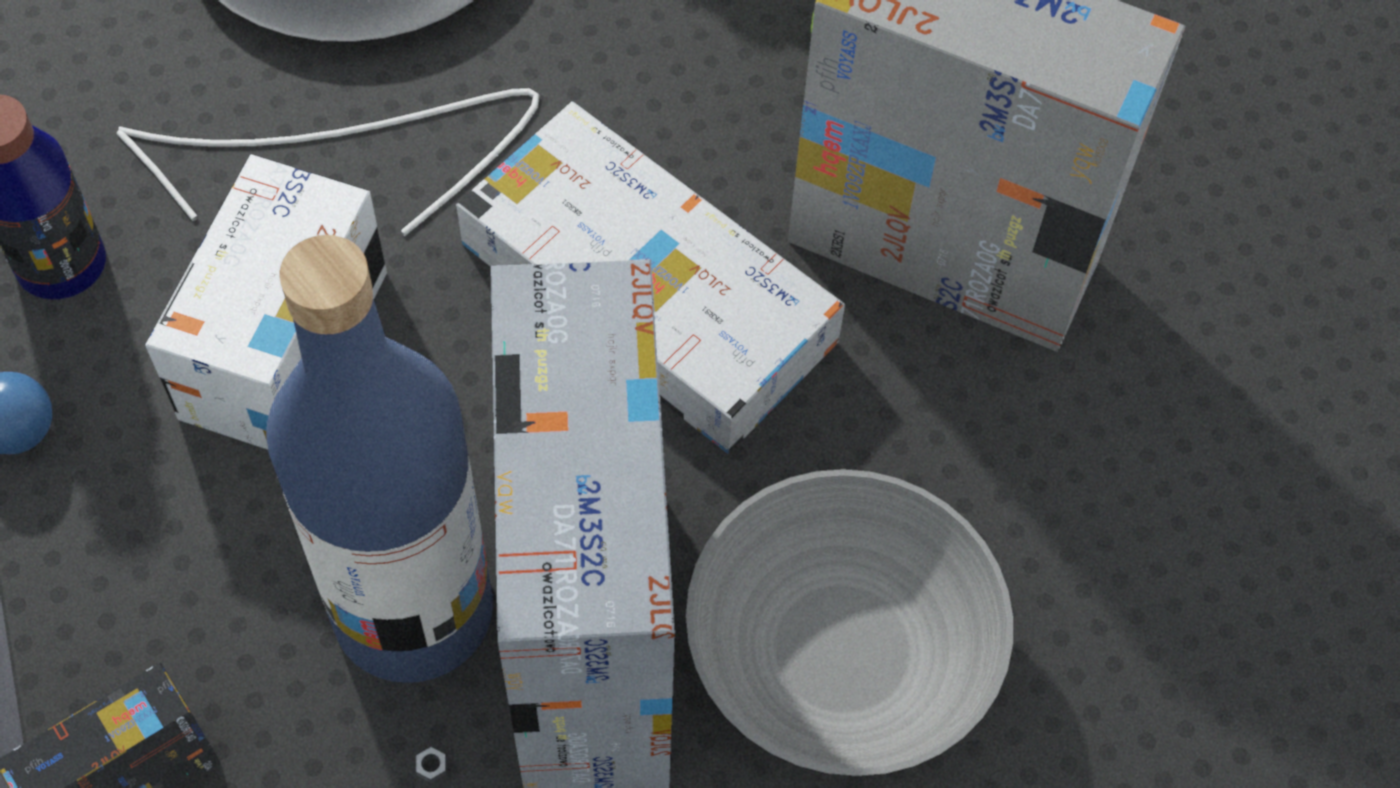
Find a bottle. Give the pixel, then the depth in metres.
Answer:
(377,476), 0.767 metres

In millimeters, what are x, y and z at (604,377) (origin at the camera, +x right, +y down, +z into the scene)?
(-37, -6, 792)

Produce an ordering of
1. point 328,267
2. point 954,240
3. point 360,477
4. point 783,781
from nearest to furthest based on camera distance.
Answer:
point 328,267 → point 360,477 → point 783,781 → point 954,240

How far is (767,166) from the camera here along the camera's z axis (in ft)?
3.552

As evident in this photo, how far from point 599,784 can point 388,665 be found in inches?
4.40

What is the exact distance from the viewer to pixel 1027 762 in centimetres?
93.0

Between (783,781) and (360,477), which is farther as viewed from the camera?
(783,781)

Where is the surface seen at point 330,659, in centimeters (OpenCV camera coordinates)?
(-17.2, 12.4, 94.6)

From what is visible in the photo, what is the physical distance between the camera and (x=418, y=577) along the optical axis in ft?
2.761

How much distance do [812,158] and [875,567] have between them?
20.0cm

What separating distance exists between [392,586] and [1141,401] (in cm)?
40.0

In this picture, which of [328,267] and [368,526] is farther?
[368,526]

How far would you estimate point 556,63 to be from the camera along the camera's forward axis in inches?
43.76

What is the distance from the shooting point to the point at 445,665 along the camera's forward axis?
36.81 inches

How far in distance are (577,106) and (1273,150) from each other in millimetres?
376

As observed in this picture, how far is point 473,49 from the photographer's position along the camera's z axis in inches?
43.88

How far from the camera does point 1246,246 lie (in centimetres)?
106.6

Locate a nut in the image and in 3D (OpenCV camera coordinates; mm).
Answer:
(429, 755), at (-123, 164, 920)

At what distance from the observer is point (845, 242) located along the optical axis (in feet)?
3.398
